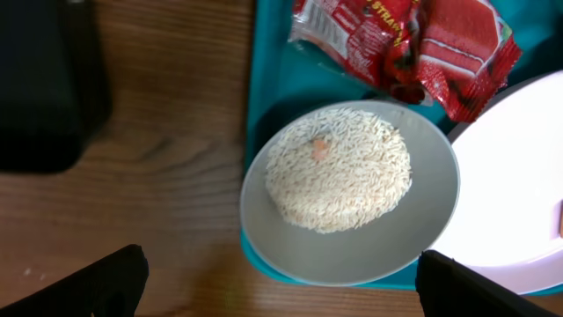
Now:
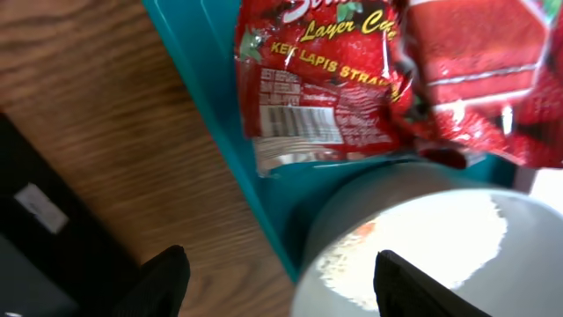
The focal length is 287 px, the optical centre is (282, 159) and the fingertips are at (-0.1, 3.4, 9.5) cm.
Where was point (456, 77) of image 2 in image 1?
[441, 42]
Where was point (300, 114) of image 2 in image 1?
[329, 22]
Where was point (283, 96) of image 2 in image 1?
[324, 2]
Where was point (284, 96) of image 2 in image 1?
[324, 3]
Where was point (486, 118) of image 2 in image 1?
[445, 78]
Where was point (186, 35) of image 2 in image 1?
out of view
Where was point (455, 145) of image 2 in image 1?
[420, 86]
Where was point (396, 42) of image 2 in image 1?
[414, 8]
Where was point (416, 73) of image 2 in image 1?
[417, 33]
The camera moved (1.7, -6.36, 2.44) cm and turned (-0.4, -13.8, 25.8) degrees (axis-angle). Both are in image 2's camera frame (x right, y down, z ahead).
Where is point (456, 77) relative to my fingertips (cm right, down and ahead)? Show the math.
Match in image 1: (441, 42)
Lens distortion: small
Corrected for the turn = (441, 42) rotated by (0.4, 13.8, -25.8) degrees = (461, -63)
Shift in y = -63 − 77 = -140 px
Pixels from centre = -63 − 159 = -222 px
Depth = (focal length × move down − pixels from centre × move ahead) / shift = (287 × (-6.36) − (-222) × 2.44) / (-140) = (-1825.32 − (-541.68)) / (-140) = -1283.64 / (-140) = 9.2 cm
Right of the camera = (x − centre x) × depth / focal length = (456 − 282) × 9.2 / 287 = 5.6 cm
Down from the camera = (y − centre y) × depth / focal length = (77 − 159) × 9.2 / 287 = -2.6 cm
Offset = (right, down, depth) − fingertips = (5.6, -2.6, 9.2) − (-0.1, 3.4, 9.5) = (5.7, -6.0, -0.3) cm
Between the fingers? no
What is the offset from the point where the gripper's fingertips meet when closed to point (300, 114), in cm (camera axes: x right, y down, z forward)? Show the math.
Match in image 1: (329, 22)
Lens distortion: small
Corrected for the turn = (329, 22) rotated by (0.4, 13.8, -25.8) degrees = (332, -9)
Shift in y = -9 − 114 = -123 px
Pixels from centre = -9 − 159 = -168 px
Depth = (focal length × move down − pixels from centre × move ahead) / shift = (287 × (-6.36) − (-168) × 2.44) / (-123) = (-1825.32 − (-409.92)) / (-123) = -1415.4 / (-123) = 11.5 cm
Right of the camera = (x − centre x) × depth / focal length = (300 − 282) × 11.5 / 287 = 0.7 cm
Down from the camera = (y − centre y) × depth / focal length = (114 − 159) × 11.5 / 287 = -1.8 cm
Offset = (right, down, depth) − fingertips = (0.7, -1.8, 11.5) − (-0.1, 3.4, 9.5) = (0.8, -5.2, 2.0) cm
Between the fingers? no
